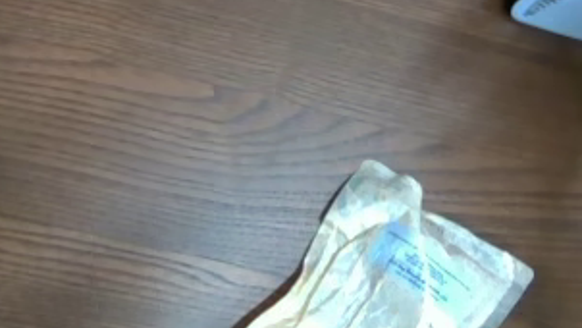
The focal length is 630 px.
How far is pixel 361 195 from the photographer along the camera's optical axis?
46.1 cm

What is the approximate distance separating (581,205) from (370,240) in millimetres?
185

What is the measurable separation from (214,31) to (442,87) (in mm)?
181

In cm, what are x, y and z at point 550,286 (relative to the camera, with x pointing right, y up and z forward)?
(19.5, -9.3, 49.9)

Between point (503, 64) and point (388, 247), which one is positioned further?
point (503, 64)

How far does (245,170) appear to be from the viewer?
17.73 inches

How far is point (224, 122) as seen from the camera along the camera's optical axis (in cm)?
45.2

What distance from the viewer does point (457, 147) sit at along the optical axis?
49.6 cm

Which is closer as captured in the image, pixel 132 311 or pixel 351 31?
pixel 132 311

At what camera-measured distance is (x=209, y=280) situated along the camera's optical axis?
43.2 cm

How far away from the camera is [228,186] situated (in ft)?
1.461

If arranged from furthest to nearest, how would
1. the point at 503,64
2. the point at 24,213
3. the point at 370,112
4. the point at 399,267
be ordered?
the point at 503,64, the point at 370,112, the point at 399,267, the point at 24,213

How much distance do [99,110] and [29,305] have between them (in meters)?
0.141

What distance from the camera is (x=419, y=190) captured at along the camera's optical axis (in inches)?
18.25

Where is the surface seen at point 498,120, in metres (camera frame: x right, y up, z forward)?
(0.159, 0.034, 0.509)

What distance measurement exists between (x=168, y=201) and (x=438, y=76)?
0.755ft

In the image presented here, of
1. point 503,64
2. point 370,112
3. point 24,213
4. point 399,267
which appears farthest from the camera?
point 503,64

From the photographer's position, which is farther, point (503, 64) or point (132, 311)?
point (503, 64)

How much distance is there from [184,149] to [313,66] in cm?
11.6

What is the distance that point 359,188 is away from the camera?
46.6 centimetres

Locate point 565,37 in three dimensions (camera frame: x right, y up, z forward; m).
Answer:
(0.220, 0.102, 0.536)

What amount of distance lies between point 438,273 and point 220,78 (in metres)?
0.204

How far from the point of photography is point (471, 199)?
1.617ft
